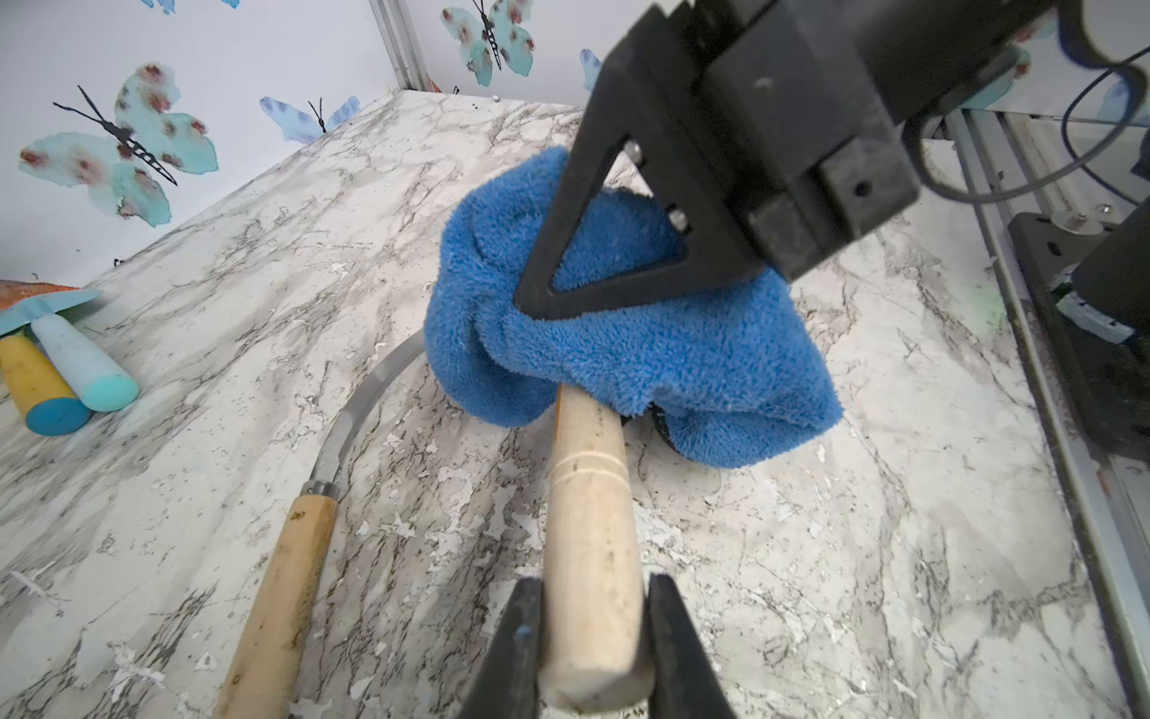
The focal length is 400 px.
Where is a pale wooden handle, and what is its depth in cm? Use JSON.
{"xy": [265, 662], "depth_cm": 15.9}
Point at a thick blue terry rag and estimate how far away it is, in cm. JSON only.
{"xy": [716, 355], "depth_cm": 12.1}
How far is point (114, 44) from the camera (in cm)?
36.8
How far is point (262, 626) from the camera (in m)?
0.17
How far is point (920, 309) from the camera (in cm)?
27.0
